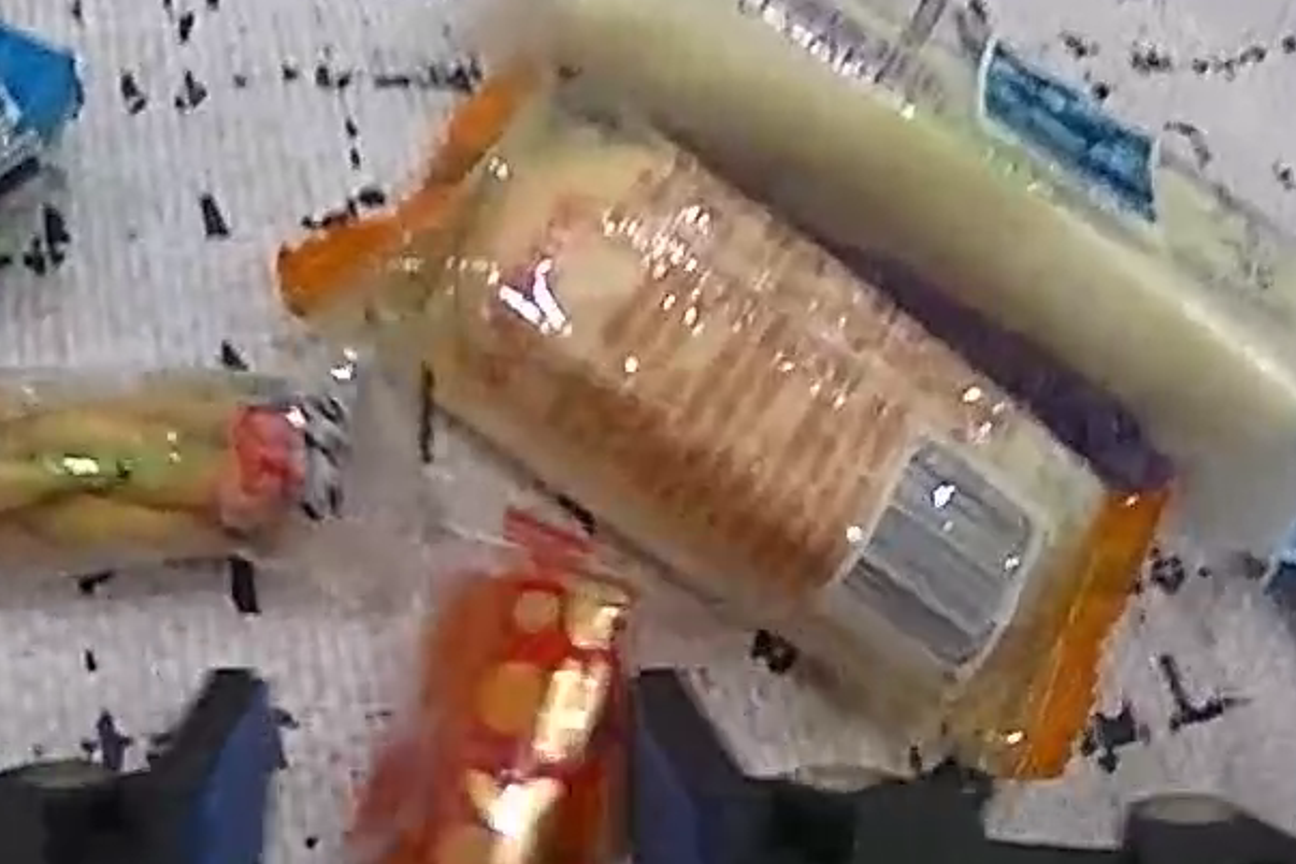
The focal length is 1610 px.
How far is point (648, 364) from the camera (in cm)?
17.5
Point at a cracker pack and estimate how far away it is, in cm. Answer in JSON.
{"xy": [751, 400], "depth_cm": 17.6}
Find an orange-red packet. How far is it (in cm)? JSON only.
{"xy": [493, 809], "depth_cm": 14.8}
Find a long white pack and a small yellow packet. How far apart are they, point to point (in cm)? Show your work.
Long white pack: pixel (923, 164), depth ≈ 19.3 cm
Small yellow packet: pixel (84, 486), depth ≈ 16.3 cm
Gap across the image ≈ 10.4 cm
Depth gap = 19.3 - 16.3 = 3.0 cm
Distance = √(gap across the image² + depth gap²) = √(10.4² + 3.0²) = 10.8 cm
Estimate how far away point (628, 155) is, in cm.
19.1
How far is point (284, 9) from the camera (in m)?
0.221
